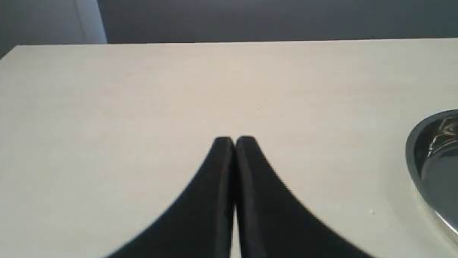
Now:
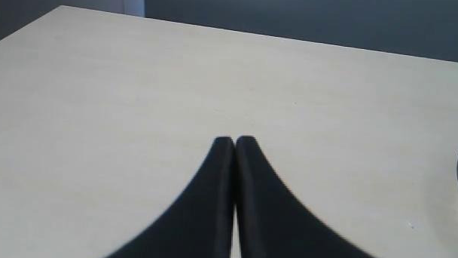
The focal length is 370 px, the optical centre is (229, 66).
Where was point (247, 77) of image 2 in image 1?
[212, 90]
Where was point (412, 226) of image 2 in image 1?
[374, 212]
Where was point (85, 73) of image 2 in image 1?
[53, 115]
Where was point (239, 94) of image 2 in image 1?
[206, 109]
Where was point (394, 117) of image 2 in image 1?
[352, 106]
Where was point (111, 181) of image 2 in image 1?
[92, 222]
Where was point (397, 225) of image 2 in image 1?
[360, 214]
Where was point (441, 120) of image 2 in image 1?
[395, 101]
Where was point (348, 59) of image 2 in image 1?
[306, 54]
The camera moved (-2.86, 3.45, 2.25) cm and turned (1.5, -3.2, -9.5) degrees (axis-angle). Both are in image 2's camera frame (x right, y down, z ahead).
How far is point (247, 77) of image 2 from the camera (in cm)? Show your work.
Same point in image 1: (212, 90)
Lens distortion: small
With the camera's turn undone = (212, 90) rotated by (-1.5, 3.2, 9.5) degrees = (228, 98)
Shift in y = 98 − 77 = 21 px
Pixels from centre = 98 − 66 = 32 px
Depth = (focal length × move down − pixels from centre × move ahead) / shift = (370 × 3.45 − 32 × 2.25) / 21 = (1276.5 − 72) / 21 = 1204.5 / 21 = 57.4 cm
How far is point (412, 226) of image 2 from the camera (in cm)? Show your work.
Same point in image 1: (374, 212)
Lens distortion: small
With the camera's turn undone = (374, 212) rotated by (-1.5, 3.2, 9.5) degrees = (372, 251)
Shift in x = 372 − 412 = -40 px
Pixels from centre = 372 − 229 = 143 px
Depth = (focal length × move right − pixels from centre × move ahead) / shift = (370 × (-2.86) − 143 × 2.25) / (-40) = (-1058.2 − 321.75) / (-40) = -1379.95 / (-40) = 34.5 cm
